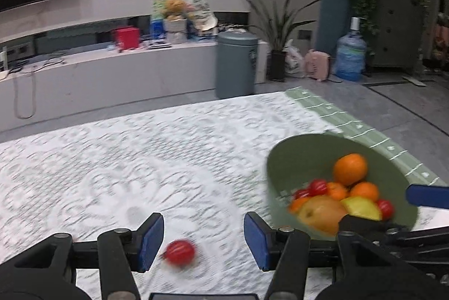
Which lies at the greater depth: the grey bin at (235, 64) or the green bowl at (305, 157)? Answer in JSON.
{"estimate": "grey bin"}
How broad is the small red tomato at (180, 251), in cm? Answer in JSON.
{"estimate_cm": 3.1}
